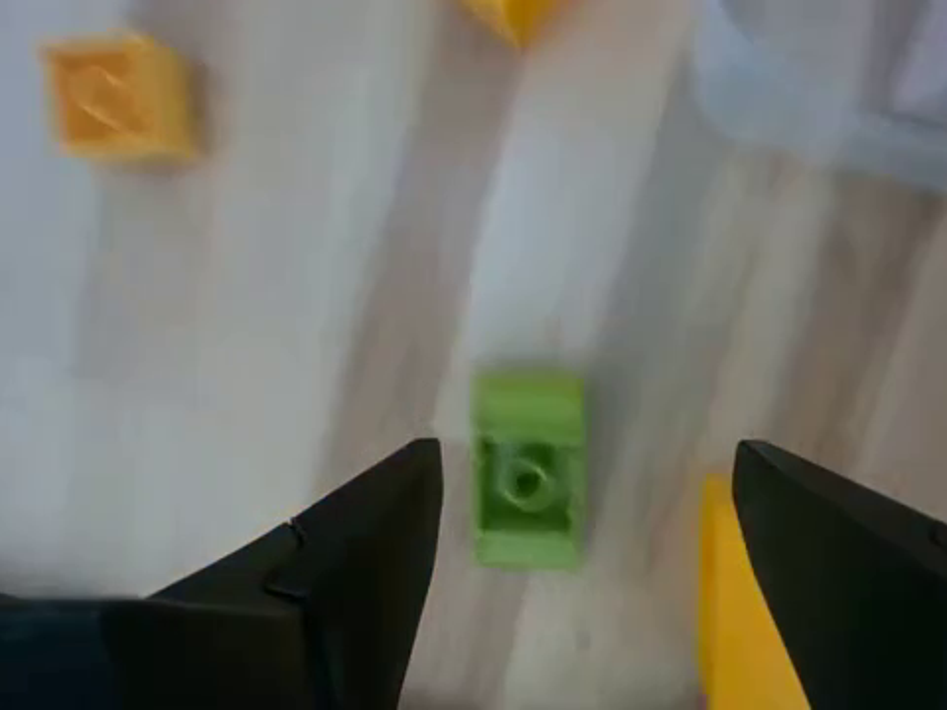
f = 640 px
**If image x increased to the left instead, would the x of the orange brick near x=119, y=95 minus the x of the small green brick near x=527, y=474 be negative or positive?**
Positive.

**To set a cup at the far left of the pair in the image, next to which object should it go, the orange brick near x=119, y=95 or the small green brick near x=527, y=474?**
The orange brick.

